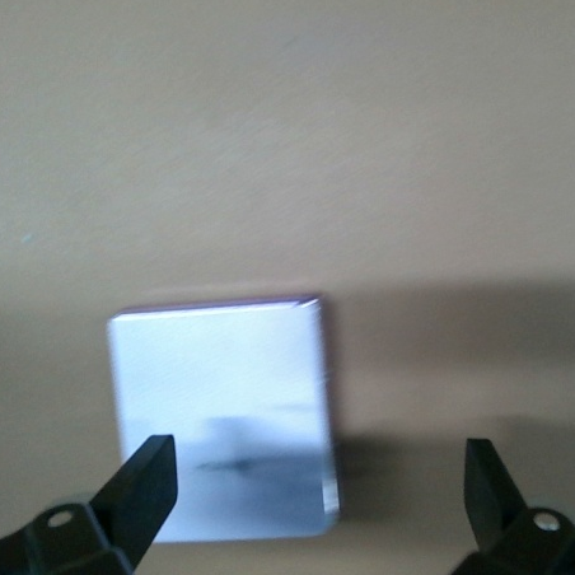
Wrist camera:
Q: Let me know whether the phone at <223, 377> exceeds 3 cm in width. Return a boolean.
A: true
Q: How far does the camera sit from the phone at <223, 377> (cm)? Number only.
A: 17.3
